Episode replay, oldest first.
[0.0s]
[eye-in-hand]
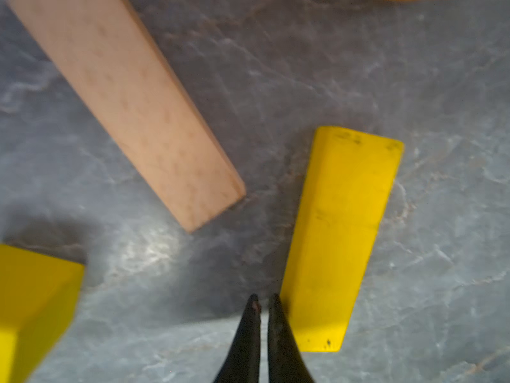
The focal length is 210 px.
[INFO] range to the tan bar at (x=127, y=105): 0.064 m
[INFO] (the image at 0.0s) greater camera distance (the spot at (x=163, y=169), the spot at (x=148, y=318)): the spot at (x=148, y=318)
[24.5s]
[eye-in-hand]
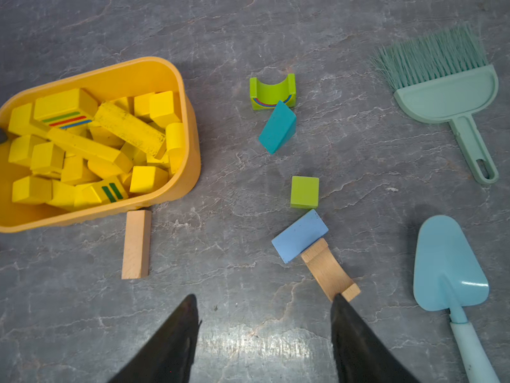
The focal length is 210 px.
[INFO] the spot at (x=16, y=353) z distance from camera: 0.276 m
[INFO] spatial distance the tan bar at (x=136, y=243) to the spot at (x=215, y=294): 0.112 m
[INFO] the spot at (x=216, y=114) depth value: 0.303 m
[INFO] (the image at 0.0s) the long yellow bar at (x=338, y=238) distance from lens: 0.080 m
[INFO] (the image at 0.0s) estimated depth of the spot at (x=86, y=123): 0.076 m
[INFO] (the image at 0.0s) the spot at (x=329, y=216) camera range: 0.078 m
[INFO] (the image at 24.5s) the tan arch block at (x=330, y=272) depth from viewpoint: 0.232 m
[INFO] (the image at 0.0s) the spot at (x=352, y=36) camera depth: 0.078 m
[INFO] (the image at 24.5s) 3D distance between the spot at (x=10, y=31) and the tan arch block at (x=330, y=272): 0.648 m
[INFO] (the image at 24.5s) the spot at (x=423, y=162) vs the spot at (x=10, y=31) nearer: the spot at (x=423, y=162)
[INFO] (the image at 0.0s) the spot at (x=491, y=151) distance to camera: 0.097 m
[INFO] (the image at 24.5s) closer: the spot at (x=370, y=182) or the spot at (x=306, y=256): the spot at (x=306, y=256)
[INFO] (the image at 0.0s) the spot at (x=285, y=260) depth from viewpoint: 0.100 m
